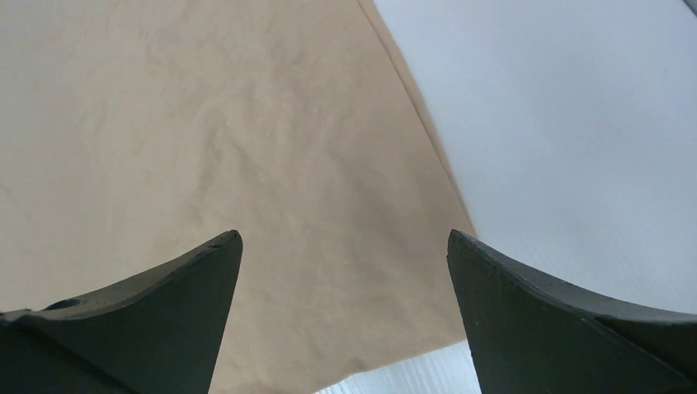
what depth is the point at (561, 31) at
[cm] 23.8
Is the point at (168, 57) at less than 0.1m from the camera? no
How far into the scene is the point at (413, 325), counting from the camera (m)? 0.224
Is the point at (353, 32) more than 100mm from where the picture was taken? yes
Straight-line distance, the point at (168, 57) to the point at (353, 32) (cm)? 16.6
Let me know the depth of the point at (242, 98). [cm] 28.4
